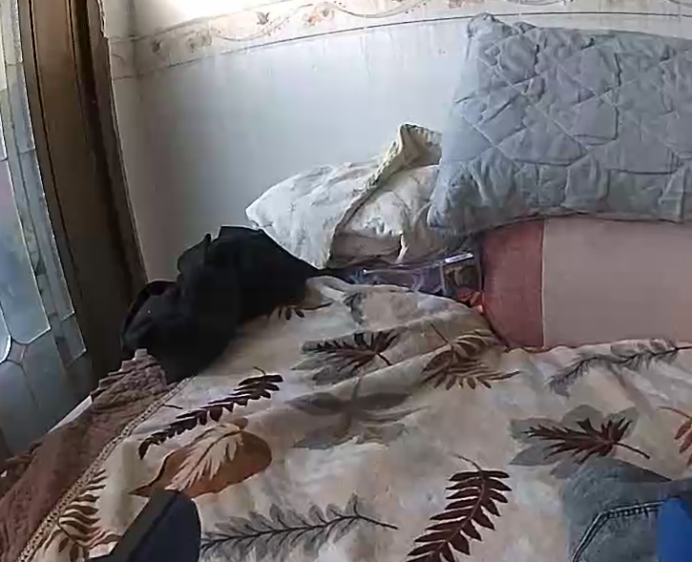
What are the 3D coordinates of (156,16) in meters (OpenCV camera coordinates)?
(-0.477, -0.646, 1.273)

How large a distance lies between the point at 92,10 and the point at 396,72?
0.741 meters

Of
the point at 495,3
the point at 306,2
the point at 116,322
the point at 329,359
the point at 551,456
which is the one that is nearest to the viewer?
the point at 551,456

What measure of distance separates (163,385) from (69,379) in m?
0.550

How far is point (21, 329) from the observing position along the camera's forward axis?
1.092m

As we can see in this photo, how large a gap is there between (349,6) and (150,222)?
718 mm

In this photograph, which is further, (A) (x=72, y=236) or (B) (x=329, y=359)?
(A) (x=72, y=236)

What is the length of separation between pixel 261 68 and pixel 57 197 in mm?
528

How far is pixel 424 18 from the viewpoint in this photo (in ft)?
3.463

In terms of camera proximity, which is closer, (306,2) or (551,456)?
(551,456)

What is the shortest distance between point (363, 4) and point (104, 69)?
2.047ft

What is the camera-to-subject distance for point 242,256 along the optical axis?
3.142ft

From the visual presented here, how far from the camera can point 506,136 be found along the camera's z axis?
824 millimetres

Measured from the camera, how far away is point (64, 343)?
3.948ft

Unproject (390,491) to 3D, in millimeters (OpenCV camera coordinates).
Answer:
(41, 206, 544)

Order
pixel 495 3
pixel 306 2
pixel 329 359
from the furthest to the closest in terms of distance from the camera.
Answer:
pixel 306 2
pixel 495 3
pixel 329 359

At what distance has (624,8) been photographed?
900mm

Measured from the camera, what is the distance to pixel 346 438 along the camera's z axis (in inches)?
24.95

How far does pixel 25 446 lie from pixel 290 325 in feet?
2.233

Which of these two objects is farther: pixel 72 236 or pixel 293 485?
pixel 72 236

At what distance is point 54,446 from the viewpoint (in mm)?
647

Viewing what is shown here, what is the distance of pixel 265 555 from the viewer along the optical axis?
0.480 metres

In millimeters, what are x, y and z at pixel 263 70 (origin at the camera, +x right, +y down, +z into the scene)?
(-188, -463, 1220)
